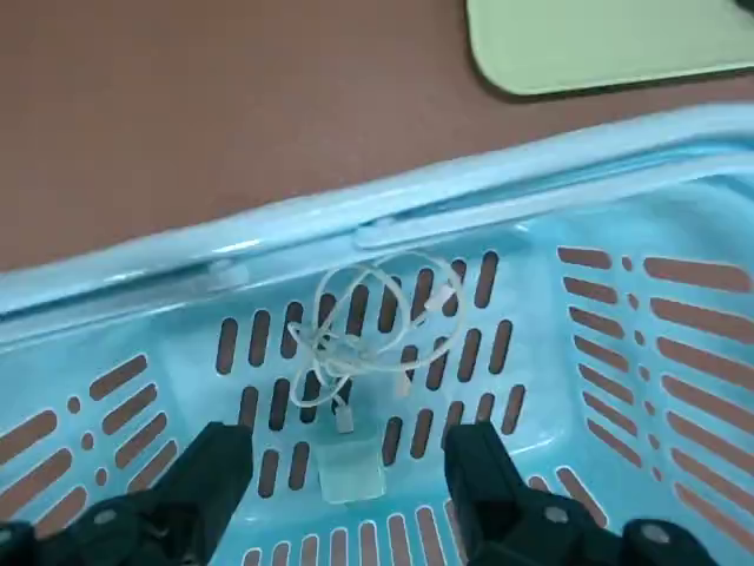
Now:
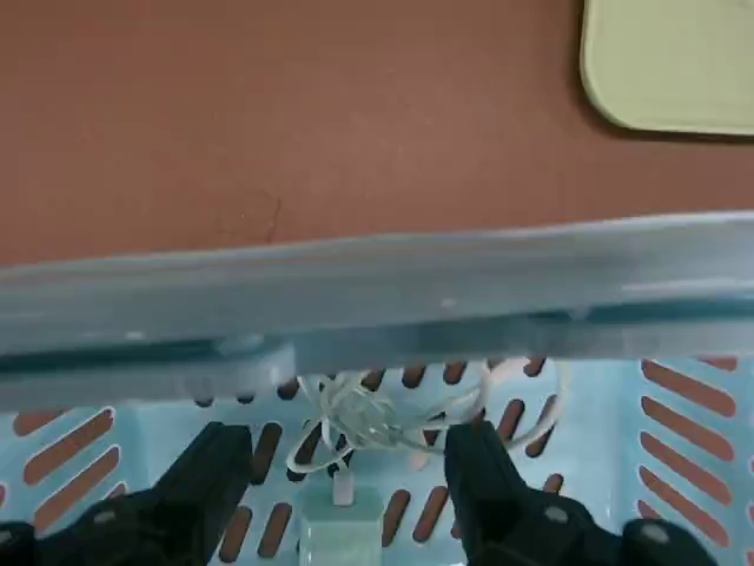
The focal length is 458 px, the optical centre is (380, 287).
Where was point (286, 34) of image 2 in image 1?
[237, 70]
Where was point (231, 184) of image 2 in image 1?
[215, 195]
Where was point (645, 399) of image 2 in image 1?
[576, 310]
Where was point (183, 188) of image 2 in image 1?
[178, 204]
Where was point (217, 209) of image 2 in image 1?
[208, 216]
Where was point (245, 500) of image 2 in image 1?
[272, 444]
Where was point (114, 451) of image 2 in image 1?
[162, 416]
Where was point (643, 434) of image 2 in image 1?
[580, 339]
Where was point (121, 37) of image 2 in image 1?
[111, 95]
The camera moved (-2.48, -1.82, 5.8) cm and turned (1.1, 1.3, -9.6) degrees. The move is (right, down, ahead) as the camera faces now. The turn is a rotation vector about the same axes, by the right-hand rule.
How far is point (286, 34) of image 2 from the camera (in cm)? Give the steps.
In image 1: (237, 70)
Lens distortion: small
With the camera's turn undone = (237, 70) rotated by (-1.1, -1.3, 9.6) degrees = (264, 58)
Shift in y = 58 - 34 = 24 px
Pixels from centre = 58 - 287 = -229 px
Depth = (focal length · move down - pixels from centre · move ahead) / shift = (458 · (-1.82) - (-229) · 5.8) / 24 = (-833.56 - (-1328.2)) / 24 = 494.64 / 24 = 20.6 cm
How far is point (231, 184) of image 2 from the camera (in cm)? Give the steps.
In image 1: (215, 195)
Lens distortion: small
With the camera's turn undone = (215, 195) rotated by (-1.1, -1.3, 9.6) degrees = (221, 176)
Shift in x = 221 - 231 = -10 px
Pixels from centre = 221 - 380 = -159 px
Depth = (focal length · move right - pixels from centre · move ahead) / shift = (458 · (-2.48) - (-159) · 5.8) / (-10) = (-1135.84 - (-922.2)) / (-10) = -213.64 / (-10) = 21.4 cm
